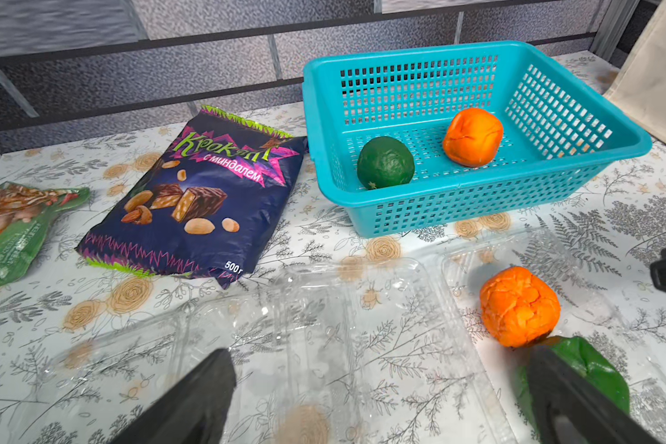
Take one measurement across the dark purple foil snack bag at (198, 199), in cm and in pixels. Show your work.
True span ~ 15.8 cm
Edge pixels: (143, 176), (273, 232)
Span in the image = sqrt((273 - 143)**2 + (232 - 176)**2) = 142 px
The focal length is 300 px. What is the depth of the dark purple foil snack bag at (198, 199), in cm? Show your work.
Depth = focal length * true span / span in the image = 300 * 15.8 / 142 = 33.4 cm
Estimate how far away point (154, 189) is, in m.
0.318
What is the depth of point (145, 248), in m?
0.294
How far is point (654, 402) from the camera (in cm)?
25.0
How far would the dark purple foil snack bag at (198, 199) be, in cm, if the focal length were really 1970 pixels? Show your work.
Depth = focal length * true span / span in the image = 1970 * 15.8 / 142 = 219.2 cm
